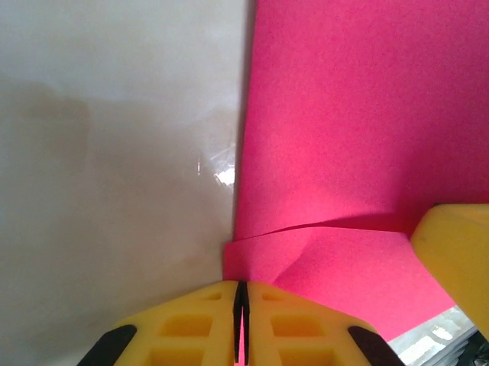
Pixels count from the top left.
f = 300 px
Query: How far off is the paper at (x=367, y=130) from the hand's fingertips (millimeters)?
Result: 61
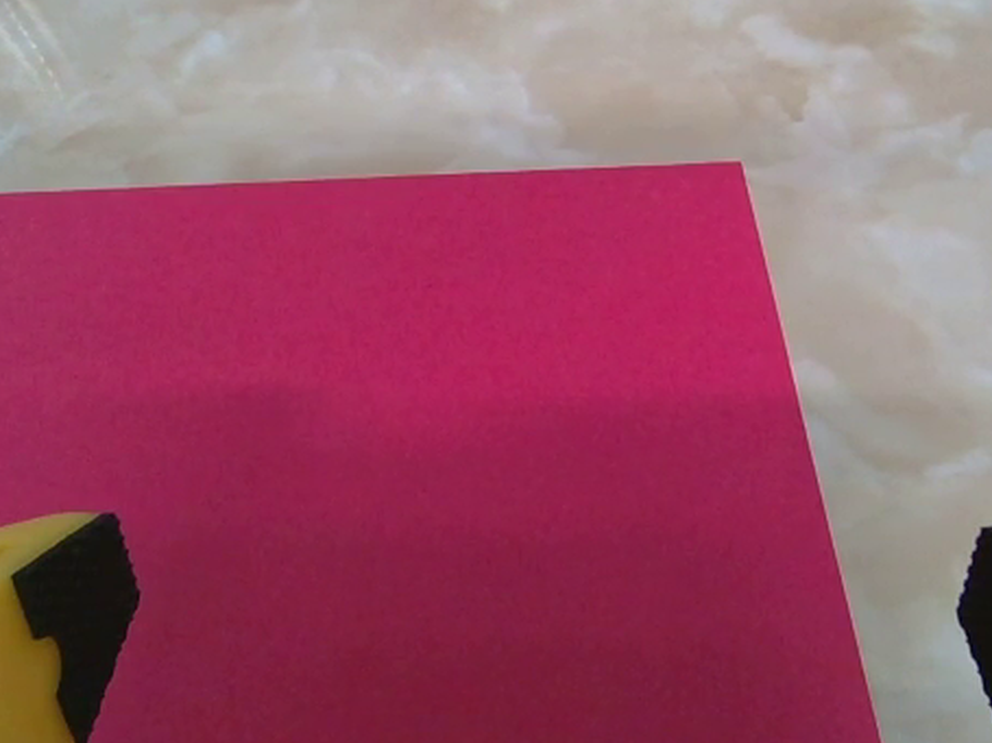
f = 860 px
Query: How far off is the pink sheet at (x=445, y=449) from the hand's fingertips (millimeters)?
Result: 71
